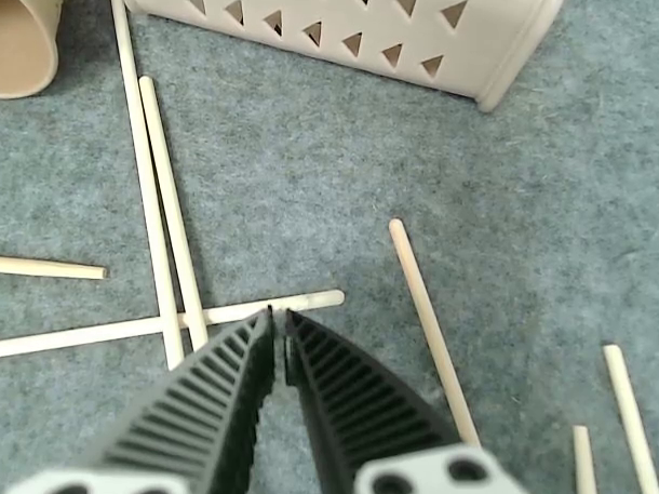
<question>How far away does the basket at column 350, row 32 sit from the point where this was shot in centimetres?</question>
<answer>19.3cm</answer>
<question>Which object has the greater depth, the spot at column 591, row 43 or the spot at column 379, row 35?</question>
<answer>the spot at column 591, row 43</answer>
<question>How far into the scene is the cup at column 21, row 37, counting from the camera in centimetres?</question>
<answer>20.1cm</answer>
<question>If I drew a straight line from the cup at column 21, row 37 to the basket at column 350, row 32, how long would it be in centimetres?</question>
<answer>13.6cm</answer>
<question>distance the spot at column 591, row 43 and the spot at column 236, row 92
Use centimetres.</question>
<answer>16.0cm</answer>
